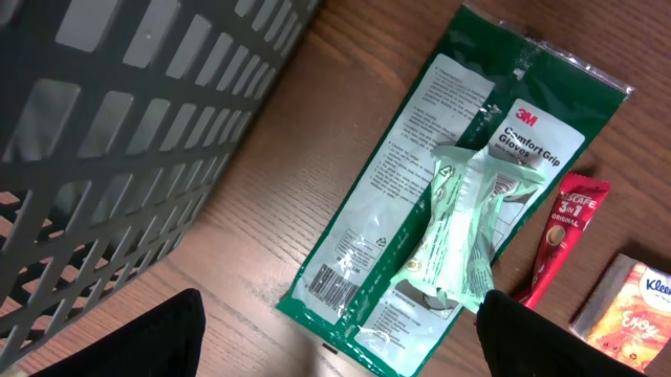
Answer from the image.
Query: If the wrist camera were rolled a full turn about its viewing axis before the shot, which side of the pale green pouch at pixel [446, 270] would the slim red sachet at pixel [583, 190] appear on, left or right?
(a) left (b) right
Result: (b) right
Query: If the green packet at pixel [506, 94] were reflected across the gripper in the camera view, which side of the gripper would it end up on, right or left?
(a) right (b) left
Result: (b) left
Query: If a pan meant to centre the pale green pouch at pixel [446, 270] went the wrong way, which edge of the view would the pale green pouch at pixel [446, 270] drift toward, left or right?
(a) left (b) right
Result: (b) right
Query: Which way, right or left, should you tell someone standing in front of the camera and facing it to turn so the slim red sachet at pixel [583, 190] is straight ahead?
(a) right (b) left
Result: (b) left
